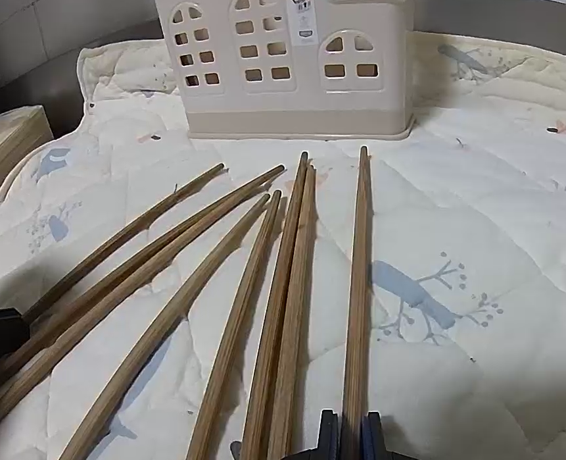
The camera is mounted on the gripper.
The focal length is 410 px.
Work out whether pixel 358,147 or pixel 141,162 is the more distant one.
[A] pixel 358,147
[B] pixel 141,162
[B]
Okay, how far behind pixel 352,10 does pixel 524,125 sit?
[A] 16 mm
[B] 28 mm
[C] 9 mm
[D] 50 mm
[D]
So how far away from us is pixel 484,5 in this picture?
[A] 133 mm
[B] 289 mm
[B]
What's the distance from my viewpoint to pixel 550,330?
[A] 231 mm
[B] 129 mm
[B]
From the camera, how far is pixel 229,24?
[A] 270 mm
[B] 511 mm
[A]
